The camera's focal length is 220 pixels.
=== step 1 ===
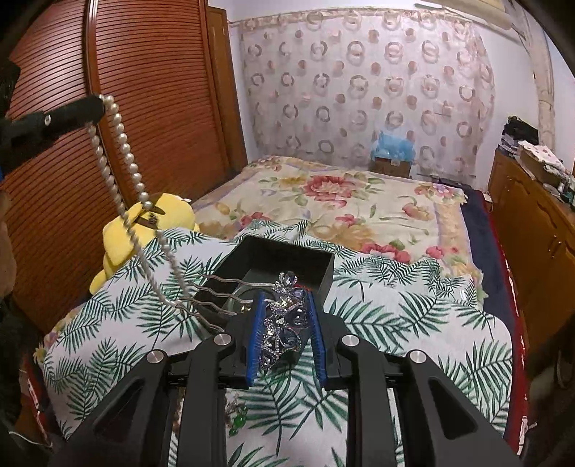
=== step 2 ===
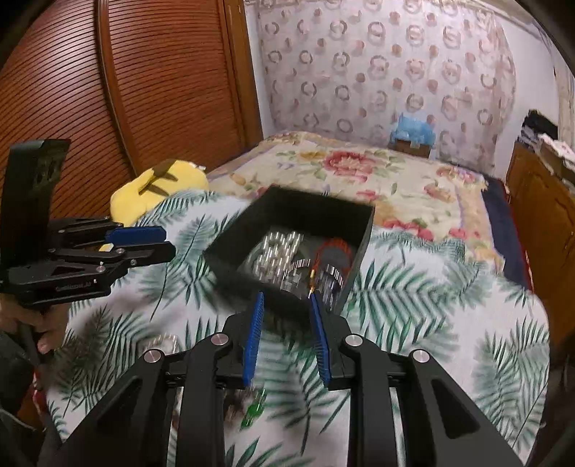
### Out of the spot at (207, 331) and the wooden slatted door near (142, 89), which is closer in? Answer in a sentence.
Of the spot at (207, 331) and the wooden slatted door near (142, 89), the one in front from the camera's view is the spot at (207, 331).

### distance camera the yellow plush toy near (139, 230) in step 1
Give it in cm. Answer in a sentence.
The yellow plush toy near (139, 230) in step 1 is at a depth of 61.7 centimetres.

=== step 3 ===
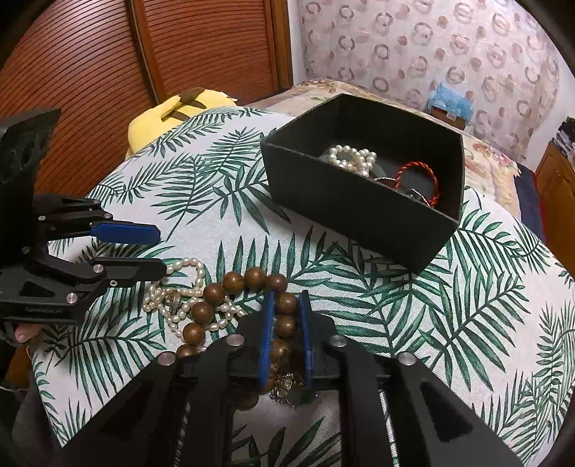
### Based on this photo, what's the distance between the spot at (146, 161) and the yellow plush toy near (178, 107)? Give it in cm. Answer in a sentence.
The actual distance between the spot at (146, 161) and the yellow plush toy near (178, 107) is close to 40.8 centimetres.

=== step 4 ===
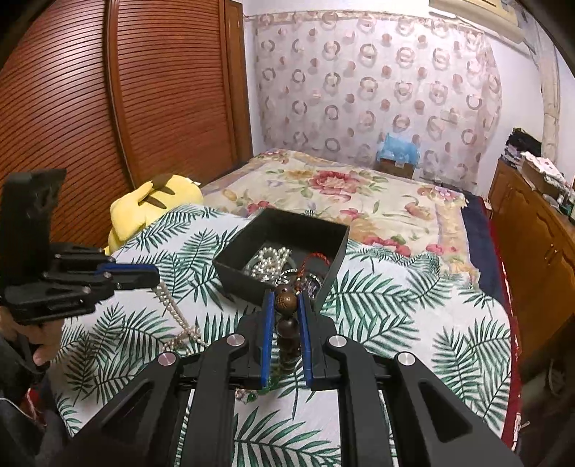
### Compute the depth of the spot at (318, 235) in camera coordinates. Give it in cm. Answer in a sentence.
The distance from the camera to the spot at (318, 235) is 30.8 centimetres.

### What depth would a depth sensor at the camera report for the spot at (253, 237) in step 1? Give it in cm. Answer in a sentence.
The distance between the lens and the spot at (253, 237) in step 1 is 30.6 centimetres.

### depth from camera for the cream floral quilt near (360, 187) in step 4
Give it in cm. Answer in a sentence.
The image puts the cream floral quilt near (360, 187) in step 4 at a depth of 111.6 centimetres.

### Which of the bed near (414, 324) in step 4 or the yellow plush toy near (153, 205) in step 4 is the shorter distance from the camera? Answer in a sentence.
Comparing the bed near (414, 324) in step 4 and the yellow plush toy near (153, 205) in step 4, the smaller distance from the camera belongs to the bed.

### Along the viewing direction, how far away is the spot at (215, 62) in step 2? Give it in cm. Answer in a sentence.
The range from the camera to the spot at (215, 62) in step 2 is 88.6 centimetres.

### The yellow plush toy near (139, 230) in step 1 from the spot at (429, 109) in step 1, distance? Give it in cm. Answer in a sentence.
The vector from the yellow plush toy near (139, 230) in step 1 to the spot at (429, 109) in step 1 has a length of 207.5 centimetres.

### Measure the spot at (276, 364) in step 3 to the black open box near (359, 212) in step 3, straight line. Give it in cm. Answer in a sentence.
The distance separating the spot at (276, 364) in step 3 and the black open box near (359, 212) in step 3 is roughly 9.6 centimetres.

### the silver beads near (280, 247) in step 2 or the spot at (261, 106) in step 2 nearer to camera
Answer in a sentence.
Out of the silver beads near (280, 247) in step 2 and the spot at (261, 106) in step 2, closest to the camera is the silver beads near (280, 247) in step 2.

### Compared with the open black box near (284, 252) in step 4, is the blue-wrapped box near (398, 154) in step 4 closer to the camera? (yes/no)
no

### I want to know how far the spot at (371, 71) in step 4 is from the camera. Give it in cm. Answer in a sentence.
The spot at (371, 71) in step 4 has a depth from the camera of 142.2 centimetres.

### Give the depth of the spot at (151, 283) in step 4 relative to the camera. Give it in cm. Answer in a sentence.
The depth of the spot at (151, 283) in step 4 is 16.7 centimetres.

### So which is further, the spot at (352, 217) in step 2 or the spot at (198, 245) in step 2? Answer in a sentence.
Of the pair the spot at (352, 217) in step 2 and the spot at (198, 245) in step 2, the one farther out is the spot at (198, 245) in step 2.

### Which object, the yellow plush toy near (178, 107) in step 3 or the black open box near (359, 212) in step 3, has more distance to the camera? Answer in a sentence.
Between the black open box near (359, 212) in step 3 and the yellow plush toy near (178, 107) in step 3, the one that lies farther from the camera is the yellow plush toy.

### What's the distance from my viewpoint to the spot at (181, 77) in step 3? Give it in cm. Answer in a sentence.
The z-distance from the camera to the spot at (181, 77) in step 3 is 65.2 centimetres.

